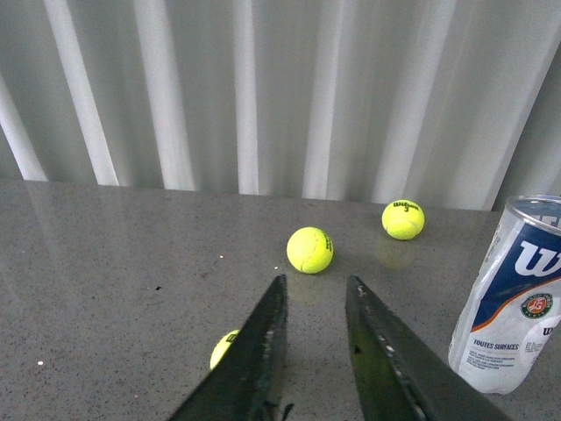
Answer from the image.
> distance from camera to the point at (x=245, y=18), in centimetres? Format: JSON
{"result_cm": 53.9}
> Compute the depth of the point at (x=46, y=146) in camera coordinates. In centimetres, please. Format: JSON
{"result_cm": 71.5}
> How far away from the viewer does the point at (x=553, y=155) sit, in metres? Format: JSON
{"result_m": 0.643}
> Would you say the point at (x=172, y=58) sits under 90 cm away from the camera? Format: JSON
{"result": true}
